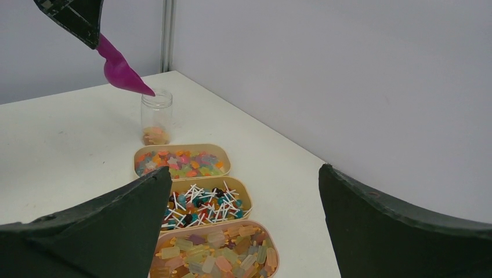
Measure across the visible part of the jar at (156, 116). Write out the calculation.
Actual span ≈ 6.2 cm
Edges: (141, 116), (172, 117)
Span in the image = sqrt((172 - 141)^2 + (117 - 116)^2) = 31 px
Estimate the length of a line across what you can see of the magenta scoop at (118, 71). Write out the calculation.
Actual span ≈ 4.4 cm
Edges: (108, 81), (128, 64)
Span in the image = sqrt((128 - 108)^2 + (81 - 64)^2) = 26 px
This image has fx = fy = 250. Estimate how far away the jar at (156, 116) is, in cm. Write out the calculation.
Distance from the camera = focal length * actual span / span in the image = 250 * 6.2 / 31 = 50.0 cm
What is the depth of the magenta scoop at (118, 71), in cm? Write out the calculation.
Distance from the camera = focal length * actual span / span in the image = 250 * 4.4 / 26 = 42.3 cm
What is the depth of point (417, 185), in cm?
57.3
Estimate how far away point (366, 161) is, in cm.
62.5
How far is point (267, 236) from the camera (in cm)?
41.0
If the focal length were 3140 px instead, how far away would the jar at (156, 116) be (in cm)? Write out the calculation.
Distance from the camera = focal length * actual span / span in the image = 3140 * 6.2 / 31 = 628.0 cm
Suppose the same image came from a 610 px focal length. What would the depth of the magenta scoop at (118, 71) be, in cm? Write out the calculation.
Distance from the camera = focal length * actual span / span in the image = 610 * 4.4 / 26 = 103.2 cm
